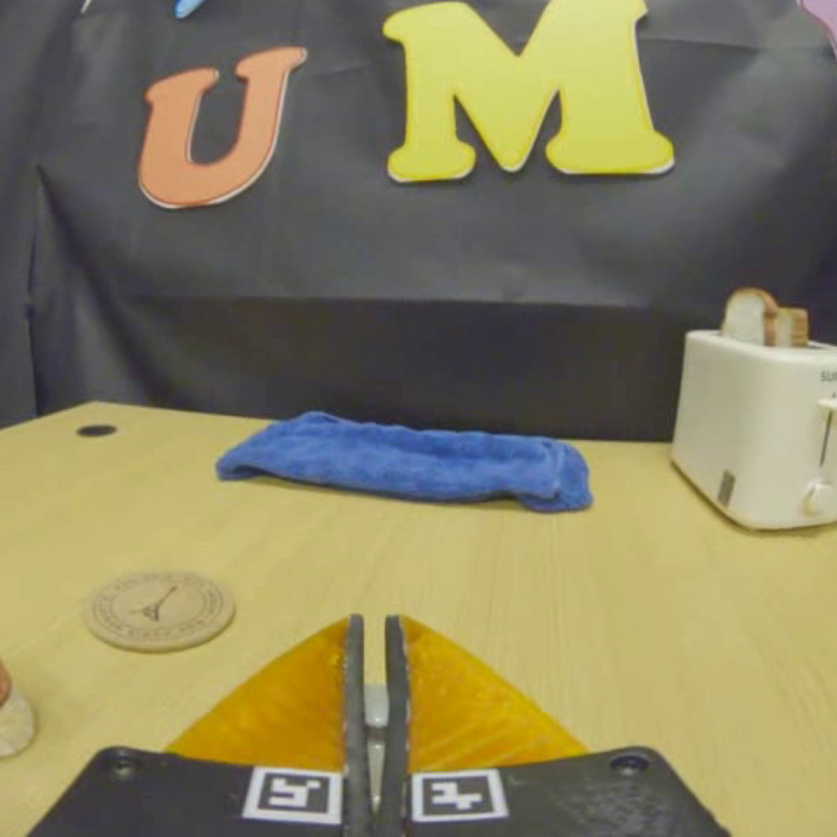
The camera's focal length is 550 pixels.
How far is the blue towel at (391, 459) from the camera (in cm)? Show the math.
Actual span ≈ 36.3 cm
Edges: (242, 443), (588, 481)
Span in pixels = √((588 - 242)² + (481 - 443)²) = 348 px
Depth = focal length · actual span / span in pixels = 550 · 36.3 / 348 = 57.4 cm
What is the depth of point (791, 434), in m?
0.35
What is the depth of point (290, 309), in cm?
76.2
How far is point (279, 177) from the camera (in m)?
0.76
